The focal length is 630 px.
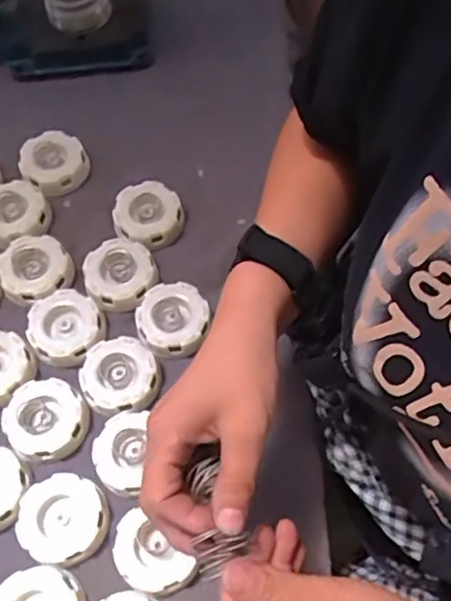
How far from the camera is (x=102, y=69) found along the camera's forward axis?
0.675 meters

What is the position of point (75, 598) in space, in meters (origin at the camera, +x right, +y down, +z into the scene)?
(-0.103, 0.205, 0.432)

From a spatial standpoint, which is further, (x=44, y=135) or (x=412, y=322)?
(x=44, y=135)

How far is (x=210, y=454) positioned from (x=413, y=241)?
0.158 metres

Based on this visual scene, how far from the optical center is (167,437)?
32.8 centimetres

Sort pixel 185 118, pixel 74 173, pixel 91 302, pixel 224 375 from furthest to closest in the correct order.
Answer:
pixel 185 118
pixel 74 173
pixel 91 302
pixel 224 375

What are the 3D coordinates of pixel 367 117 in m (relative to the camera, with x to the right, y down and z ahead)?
(0.075, -0.096, 0.332)

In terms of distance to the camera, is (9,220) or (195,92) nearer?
(9,220)

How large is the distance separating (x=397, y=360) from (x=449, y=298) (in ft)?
0.138

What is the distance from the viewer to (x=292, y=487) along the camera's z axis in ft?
1.578

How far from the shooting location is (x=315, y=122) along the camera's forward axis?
1.292ft

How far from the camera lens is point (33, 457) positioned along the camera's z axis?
483 mm

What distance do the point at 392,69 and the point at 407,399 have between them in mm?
161

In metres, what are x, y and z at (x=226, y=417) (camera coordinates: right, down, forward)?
(0.001, 0.062, 0.330)

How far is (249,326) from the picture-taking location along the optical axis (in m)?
0.356

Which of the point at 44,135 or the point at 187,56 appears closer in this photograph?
the point at 44,135

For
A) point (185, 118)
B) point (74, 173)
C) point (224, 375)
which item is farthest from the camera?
point (185, 118)

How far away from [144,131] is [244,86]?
0.512 ft

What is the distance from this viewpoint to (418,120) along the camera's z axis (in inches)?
11.44

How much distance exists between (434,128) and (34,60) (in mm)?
512

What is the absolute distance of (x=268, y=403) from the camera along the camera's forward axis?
33.7cm

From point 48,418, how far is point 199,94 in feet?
1.301

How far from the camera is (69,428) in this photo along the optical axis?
1.592 ft
